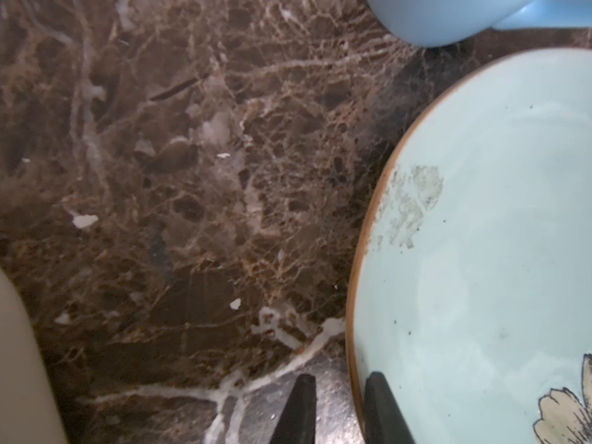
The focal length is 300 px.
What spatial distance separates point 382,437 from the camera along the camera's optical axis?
6.5 centimetres

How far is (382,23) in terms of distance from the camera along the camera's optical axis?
0.389ft

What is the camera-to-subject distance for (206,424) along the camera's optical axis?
0.375ft

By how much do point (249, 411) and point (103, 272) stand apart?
0.07m

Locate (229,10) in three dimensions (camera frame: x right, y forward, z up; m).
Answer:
(-0.024, 0.117, 0.074)

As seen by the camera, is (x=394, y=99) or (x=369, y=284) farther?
(x=394, y=99)

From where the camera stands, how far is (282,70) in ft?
0.39

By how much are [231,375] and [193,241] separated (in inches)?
1.92

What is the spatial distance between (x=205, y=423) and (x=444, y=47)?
17.1 centimetres

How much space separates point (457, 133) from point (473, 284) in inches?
2.25

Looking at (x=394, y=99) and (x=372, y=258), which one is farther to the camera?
(x=394, y=99)

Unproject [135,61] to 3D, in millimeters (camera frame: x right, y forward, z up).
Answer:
(-55, 114, 53)

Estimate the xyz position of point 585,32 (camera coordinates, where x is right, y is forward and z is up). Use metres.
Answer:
(0.143, 0.127, 0.088)

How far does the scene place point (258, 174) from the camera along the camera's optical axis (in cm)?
11.7

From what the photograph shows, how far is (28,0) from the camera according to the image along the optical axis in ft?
0.37

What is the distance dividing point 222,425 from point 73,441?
47 mm

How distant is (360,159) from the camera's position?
0.12 meters

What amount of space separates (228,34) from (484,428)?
0.583ft

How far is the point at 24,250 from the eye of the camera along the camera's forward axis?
0.11 meters

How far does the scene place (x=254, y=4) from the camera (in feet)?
0.38
